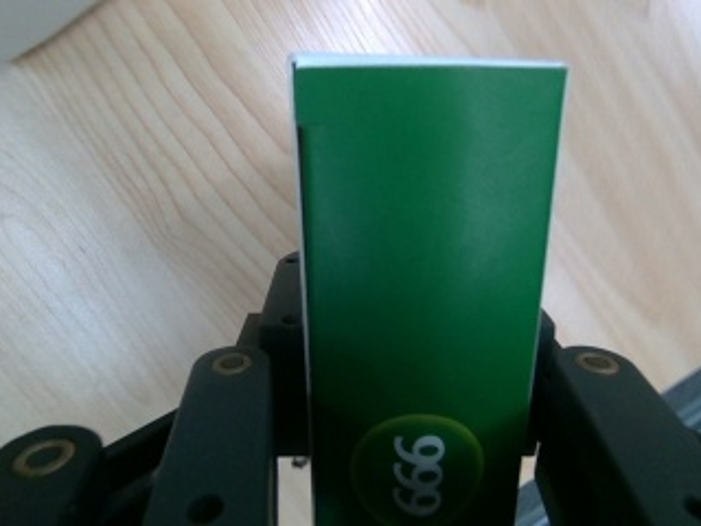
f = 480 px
- What is the Euclidean distance between the green carton at 428,253 and the point at 279,242?
Options: 158 mm | 300 mm
- 158 mm
- Which one is farther, camera-wise: the point at 596,310 or the green carton at 428,253?
Options: the point at 596,310 | the green carton at 428,253
- the point at 596,310
- Please tell me whether the point at 108,421 or the point at 152,448 is farther from the camera.
Options: the point at 108,421 | the point at 152,448
- the point at 108,421
- Quick one: depth of the point at 1,307?
Options: 120 mm | 210 mm
- 210 mm
- Checking: how far is the point at 279,242 from my camera right now?
Options: 216 mm | 422 mm
- 216 mm
